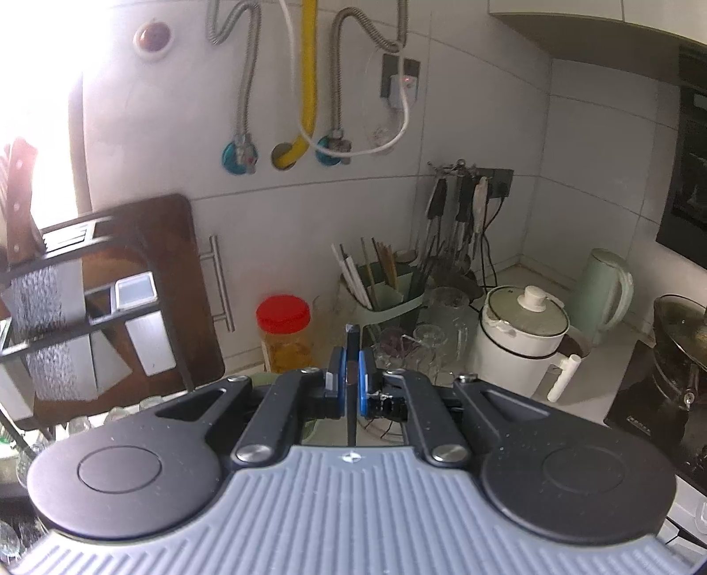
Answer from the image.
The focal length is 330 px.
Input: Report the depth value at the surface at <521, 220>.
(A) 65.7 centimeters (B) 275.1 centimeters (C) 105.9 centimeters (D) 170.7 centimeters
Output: C
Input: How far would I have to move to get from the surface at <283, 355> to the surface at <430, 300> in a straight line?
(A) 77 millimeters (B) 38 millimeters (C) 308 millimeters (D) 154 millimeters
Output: C
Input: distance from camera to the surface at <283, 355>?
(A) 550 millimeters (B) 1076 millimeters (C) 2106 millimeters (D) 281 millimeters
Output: A
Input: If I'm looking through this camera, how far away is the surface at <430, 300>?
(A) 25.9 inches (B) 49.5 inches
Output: A
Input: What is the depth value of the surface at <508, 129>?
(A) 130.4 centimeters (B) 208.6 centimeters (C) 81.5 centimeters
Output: C
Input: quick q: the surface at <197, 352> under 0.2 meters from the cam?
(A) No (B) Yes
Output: A
